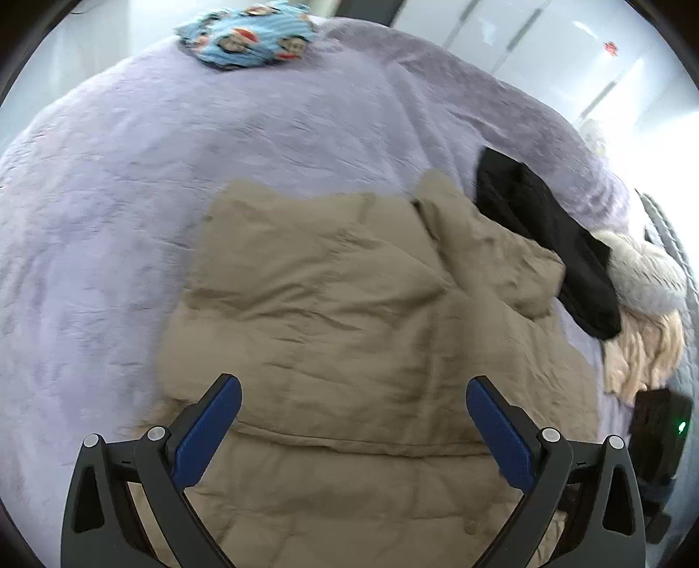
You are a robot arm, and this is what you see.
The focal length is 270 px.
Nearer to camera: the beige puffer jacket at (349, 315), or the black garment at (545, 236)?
The beige puffer jacket
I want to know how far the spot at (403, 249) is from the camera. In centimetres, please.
22.9 cm
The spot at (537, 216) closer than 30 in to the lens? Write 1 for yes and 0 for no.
1
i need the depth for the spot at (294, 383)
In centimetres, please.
15.7 cm
